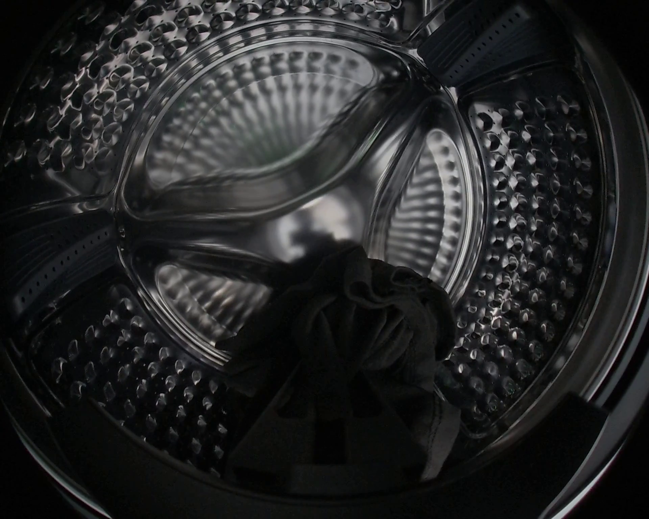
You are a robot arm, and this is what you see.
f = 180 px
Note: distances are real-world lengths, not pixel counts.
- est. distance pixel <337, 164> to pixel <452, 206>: 8 in
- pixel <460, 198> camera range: 8 in
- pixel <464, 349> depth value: 8 in
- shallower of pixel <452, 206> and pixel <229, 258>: pixel <229, 258>
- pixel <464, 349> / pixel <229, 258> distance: 13 in
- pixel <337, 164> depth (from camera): 6 in
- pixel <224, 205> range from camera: 6 in
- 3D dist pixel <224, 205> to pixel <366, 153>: 6 in
